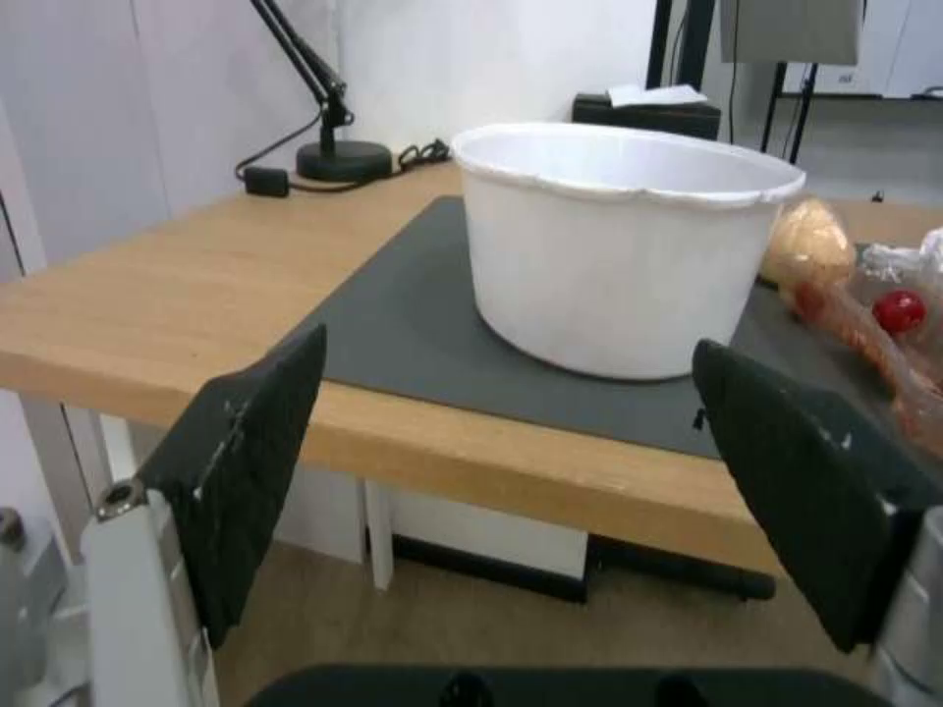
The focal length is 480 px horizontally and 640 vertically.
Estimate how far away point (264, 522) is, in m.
0.095
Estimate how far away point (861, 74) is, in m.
2.280
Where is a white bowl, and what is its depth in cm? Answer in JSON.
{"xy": [617, 242], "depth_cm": 25.7}
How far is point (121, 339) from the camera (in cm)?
33.4
